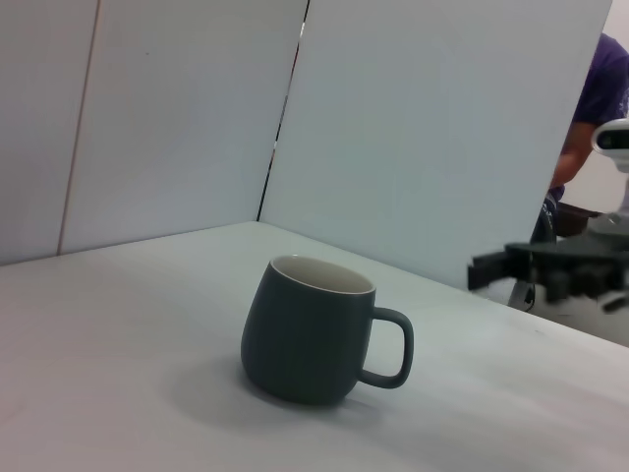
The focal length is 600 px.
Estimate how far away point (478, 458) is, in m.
0.41
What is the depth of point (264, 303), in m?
0.43
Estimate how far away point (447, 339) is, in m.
0.64
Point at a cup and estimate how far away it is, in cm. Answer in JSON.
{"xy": [313, 312], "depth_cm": 41.3}
